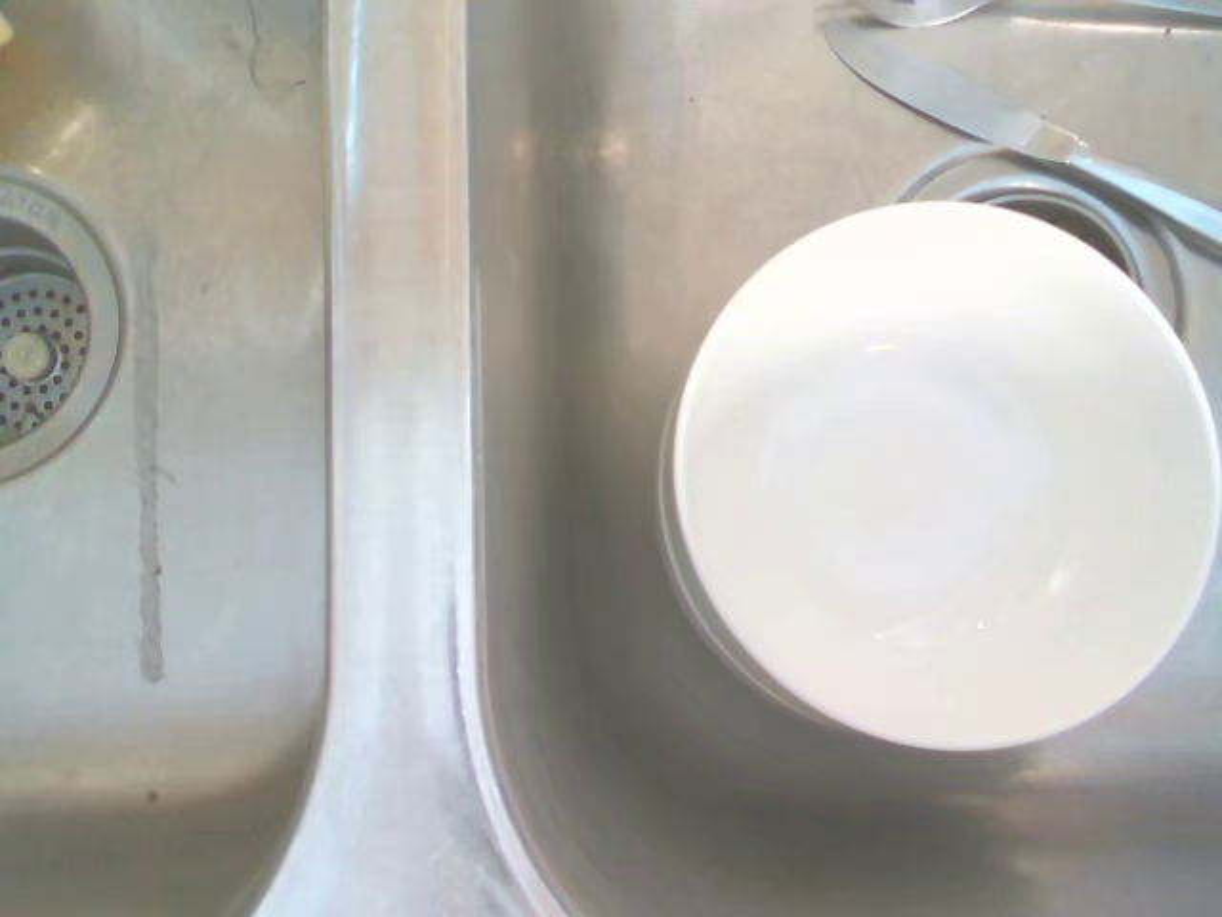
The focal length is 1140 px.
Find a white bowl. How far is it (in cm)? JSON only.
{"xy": [946, 470], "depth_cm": 35.6}
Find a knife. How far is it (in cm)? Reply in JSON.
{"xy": [955, 92], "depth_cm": 44.9}
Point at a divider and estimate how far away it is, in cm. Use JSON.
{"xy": [396, 478], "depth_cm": 23.2}
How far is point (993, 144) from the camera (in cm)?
44.7
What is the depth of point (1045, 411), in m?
0.350
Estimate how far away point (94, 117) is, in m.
0.444
